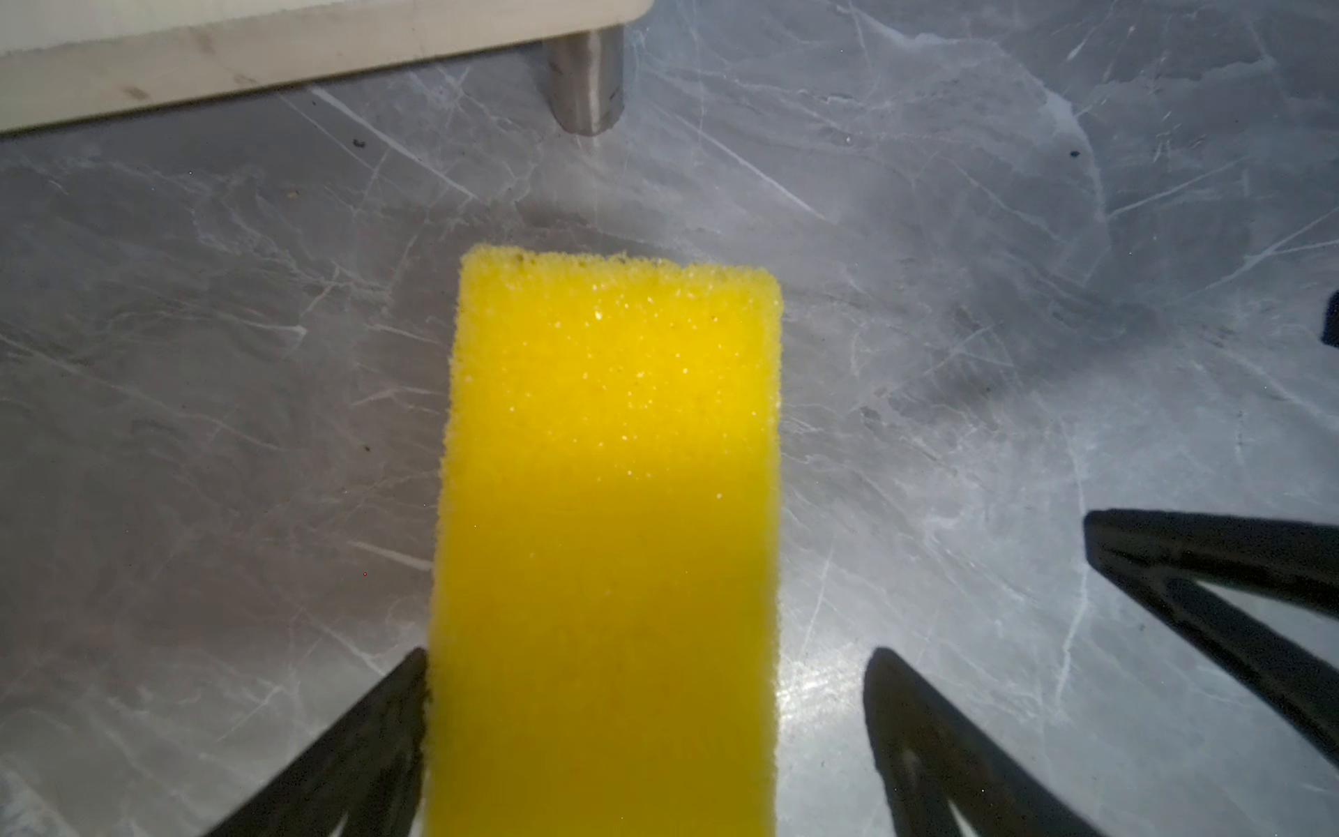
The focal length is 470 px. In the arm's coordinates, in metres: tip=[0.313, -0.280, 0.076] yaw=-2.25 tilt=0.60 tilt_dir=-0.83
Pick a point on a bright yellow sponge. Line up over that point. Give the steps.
Bright yellow sponge: pixel (602, 646)
Where the gripper would land: (649, 681)
Error right in the image ≈ -0.010 m
Error up in the image ≈ 0.007 m
Image right, in the arm's axes = (cos(yaw), sin(yaw)) = (cos(-2.25), sin(-2.25)) = (-0.628, -0.778)
Image up, in the arm's axes = (-sin(yaw), cos(yaw)) = (0.778, -0.628)
Move = error right × image right + error up × image up = -0.010 × (-0.628, -0.778) + 0.007 × (0.778, -0.628) = (0.012, 0.003) m
Target = tip + move = (0.313, -0.280) + (0.012, 0.003) = (0.325, -0.277) m
Length of the move = √(0.012² + 0.003²) = 0.012 m
Already lined up (within 0.02 m)? 0.012 < 0.02, so yes
